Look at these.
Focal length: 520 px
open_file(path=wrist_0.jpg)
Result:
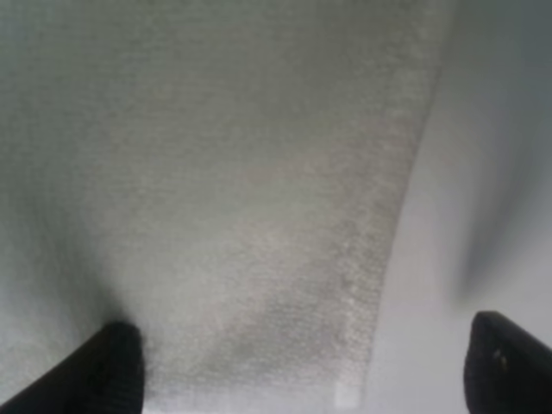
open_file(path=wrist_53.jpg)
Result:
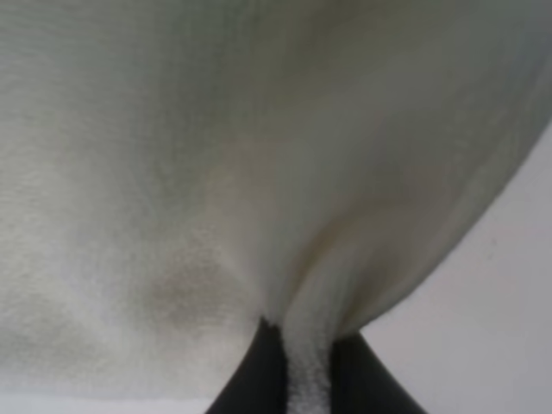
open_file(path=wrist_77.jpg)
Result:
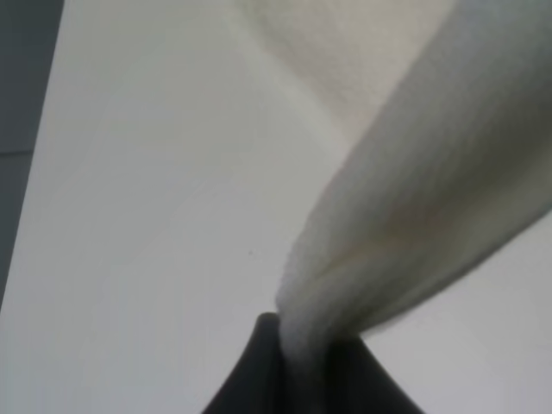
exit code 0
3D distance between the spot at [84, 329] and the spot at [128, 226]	0.10 m.
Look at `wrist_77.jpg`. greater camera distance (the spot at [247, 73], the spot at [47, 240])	The spot at [47, 240].
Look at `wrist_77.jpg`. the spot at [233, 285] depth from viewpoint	0.33 m.
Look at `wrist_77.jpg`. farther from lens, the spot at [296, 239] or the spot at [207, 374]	The spot at [207, 374].
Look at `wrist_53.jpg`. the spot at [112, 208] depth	0.12 m.
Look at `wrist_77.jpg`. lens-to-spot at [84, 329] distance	0.41 m.
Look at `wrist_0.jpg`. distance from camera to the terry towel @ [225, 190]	0.11 m.
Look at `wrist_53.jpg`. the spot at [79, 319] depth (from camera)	0.13 m.
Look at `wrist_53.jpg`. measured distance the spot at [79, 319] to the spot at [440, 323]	0.10 m.
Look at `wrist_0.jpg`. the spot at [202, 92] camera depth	0.10 m.
